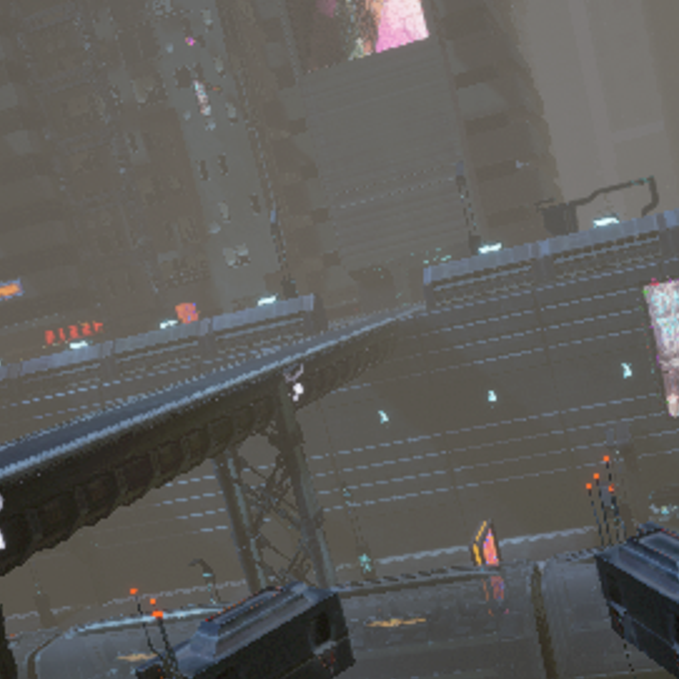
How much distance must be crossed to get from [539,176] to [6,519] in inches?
1623

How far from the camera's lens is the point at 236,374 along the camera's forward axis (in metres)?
25.8

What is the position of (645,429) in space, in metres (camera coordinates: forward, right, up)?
(35.93, 14.57, -4.30)

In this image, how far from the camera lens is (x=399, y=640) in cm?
2321

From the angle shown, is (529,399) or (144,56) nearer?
(529,399)

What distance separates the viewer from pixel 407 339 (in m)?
39.5

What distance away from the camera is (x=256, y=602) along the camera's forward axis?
1251 centimetres

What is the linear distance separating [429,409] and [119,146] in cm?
2900

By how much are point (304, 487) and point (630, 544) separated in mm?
18161

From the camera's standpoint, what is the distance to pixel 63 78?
186 feet

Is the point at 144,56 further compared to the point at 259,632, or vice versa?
the point at 144,56

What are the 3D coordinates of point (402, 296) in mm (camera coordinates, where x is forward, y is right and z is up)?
(50768, 4315, 2628)

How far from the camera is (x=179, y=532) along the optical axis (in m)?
45.8

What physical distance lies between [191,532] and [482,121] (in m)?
30.4

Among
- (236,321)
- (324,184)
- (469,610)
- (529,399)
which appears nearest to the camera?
(469,610)

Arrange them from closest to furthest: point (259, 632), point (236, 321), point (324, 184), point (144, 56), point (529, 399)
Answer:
1. point (259, 632)
2. point (529, 399)
3. point (236, 321)
4. point (324, 184)
5. point (144, 56)

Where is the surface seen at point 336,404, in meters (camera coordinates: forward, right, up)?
(41.26, 0.20, -3.36)

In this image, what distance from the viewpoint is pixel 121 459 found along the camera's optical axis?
1992 centimetres

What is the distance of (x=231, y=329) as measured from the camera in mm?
43360

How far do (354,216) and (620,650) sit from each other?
112 ft

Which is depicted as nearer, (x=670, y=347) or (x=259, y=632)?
(x=259, y=632)

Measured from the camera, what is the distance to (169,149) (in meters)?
60.2

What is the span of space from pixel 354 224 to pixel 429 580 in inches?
1242
